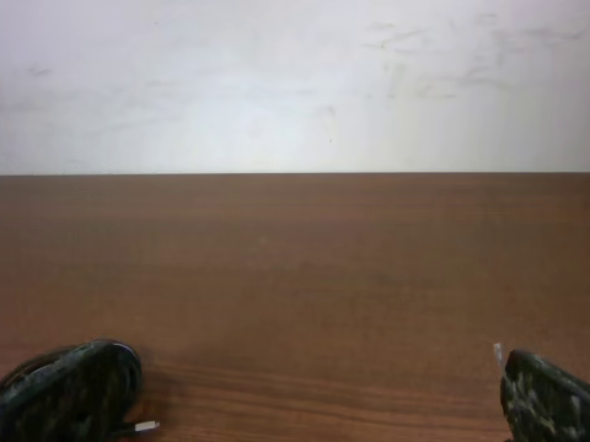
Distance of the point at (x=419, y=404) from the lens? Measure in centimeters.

Looks like 26.8 cm.

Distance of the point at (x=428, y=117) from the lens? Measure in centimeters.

Looks like 56.8 cm.

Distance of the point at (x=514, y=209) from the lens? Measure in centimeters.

Looks like 48.6 cm.

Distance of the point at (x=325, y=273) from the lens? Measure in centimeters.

Looks like 40.7 cm.

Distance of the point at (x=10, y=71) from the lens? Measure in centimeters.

Looks like 64.5 cm.

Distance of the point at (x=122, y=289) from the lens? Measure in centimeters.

Looks like 41.6 cm.

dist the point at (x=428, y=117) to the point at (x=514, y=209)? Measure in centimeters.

roughly 17.9 cm

